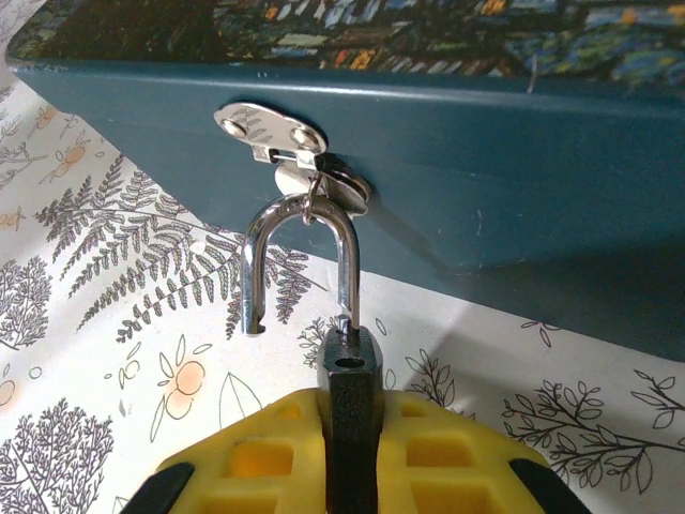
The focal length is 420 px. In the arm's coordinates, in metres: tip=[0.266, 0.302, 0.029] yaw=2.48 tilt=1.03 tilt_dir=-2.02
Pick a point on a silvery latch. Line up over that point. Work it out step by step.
Silvery latch: at (282, 139)
Going straight down, the gripper lands at: (350, 415)
Gap right in the image: about 0.006 m (as if seen from straight overhead; perspective puts the point's pixel left of the landing spot)
Gap up in the image: about 0.034 m
Image right, in the arm's axes = (cos(yaw), sin(yaw)) = (cos(2.48), sin(2.48)) = (-0.789, 0.614)
Image up, in the arm's axes = (-sin(yaw), cos(yaw)) = (-0.614, -0.789)
Move = gap right * image right + gap up * image up = 0.006 * (-0.789, 0.614) + 0.034 * (-0.614, -0.789) = (-0.026, -0.023) m
New position = tip + move = (0.266, 0.302) + (-0.026, -0.023) = (0.240, 0.279) m
Length of the move = sqrt((-0.026)^2 + (-0.023)^2) = 0.035 m
Lined up already (within 0.02 m)? 0.035 >= 0.02, so no
